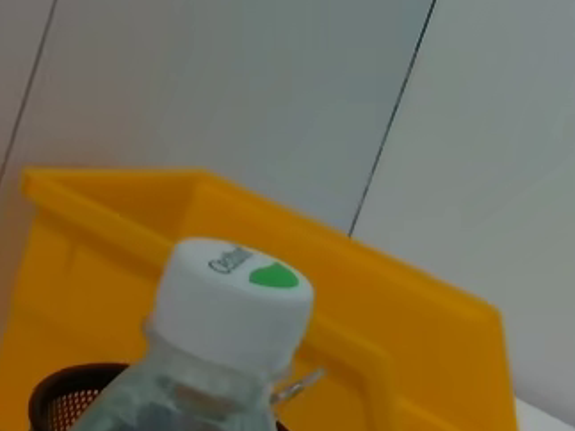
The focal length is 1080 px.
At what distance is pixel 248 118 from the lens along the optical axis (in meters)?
0.676

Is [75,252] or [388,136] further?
[388,136]

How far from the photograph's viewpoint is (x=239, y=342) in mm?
221

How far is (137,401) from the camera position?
23.2 centimetres

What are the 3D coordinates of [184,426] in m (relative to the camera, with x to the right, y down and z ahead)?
(-0.021, 0.043, 0.230)

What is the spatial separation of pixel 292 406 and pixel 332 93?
37.4 centimetres

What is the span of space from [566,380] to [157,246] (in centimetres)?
48.2

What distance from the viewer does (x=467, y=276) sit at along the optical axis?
85.5 cm

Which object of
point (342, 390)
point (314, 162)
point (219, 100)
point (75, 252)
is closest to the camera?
point (342, 390)

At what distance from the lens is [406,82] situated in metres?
0.861

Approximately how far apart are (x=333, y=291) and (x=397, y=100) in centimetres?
34.2

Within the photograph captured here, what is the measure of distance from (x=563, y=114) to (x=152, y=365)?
2.090ft

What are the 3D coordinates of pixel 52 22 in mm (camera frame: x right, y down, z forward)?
(-107, -88, 494)

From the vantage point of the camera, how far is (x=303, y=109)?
73.3 centimetres

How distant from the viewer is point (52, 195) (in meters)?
0.465

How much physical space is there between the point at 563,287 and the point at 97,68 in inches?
17.25

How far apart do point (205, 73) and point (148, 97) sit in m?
0.048

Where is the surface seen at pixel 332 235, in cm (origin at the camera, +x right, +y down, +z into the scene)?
(2.3, 1.1, 55.9)

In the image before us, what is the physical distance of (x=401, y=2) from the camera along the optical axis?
2.611 feet

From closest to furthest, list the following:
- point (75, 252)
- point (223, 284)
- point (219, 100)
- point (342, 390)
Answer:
1. point (223, 284)
2. point (342, 390)
3. point (75, 252)
4. point (219, 100)

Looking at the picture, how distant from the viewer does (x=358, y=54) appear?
2.526 ft

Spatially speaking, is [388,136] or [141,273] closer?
[141,273]

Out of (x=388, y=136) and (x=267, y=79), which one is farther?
(x=388, y=136)
